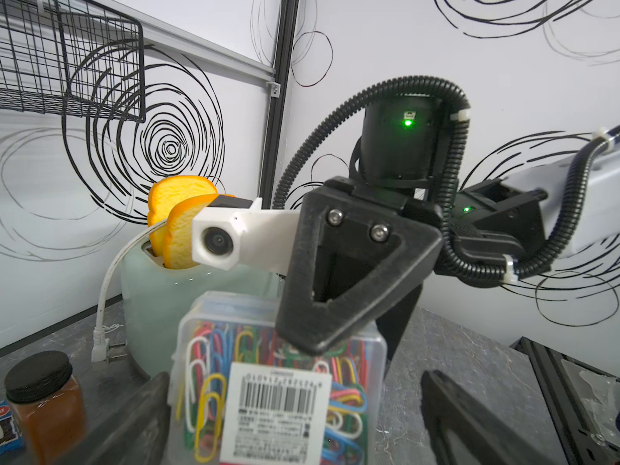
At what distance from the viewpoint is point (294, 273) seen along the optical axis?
0.093 meters

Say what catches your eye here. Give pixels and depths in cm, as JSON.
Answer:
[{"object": "case", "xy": [274, 386], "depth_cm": 7.8}]

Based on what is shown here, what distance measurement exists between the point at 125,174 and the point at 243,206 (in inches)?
16.25

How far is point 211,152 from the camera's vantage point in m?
0.614

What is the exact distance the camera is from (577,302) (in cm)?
54.6

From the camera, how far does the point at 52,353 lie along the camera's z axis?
237mm

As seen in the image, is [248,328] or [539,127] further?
[539,127]

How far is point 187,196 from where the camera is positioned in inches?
13.64

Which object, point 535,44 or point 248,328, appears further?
point 535,44

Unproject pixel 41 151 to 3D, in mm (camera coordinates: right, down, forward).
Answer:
(-376, -106, 346)

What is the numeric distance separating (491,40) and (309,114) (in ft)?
1.326

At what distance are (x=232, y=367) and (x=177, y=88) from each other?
567 mm

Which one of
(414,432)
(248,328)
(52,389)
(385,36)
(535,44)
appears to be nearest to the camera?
(248,328)

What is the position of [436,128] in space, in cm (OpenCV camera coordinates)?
(6.5, -5.0, 13.7)

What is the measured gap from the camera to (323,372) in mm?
79

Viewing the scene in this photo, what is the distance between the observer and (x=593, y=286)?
1.741 ft

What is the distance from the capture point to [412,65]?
584mm

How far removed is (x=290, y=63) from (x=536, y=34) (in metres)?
0.517
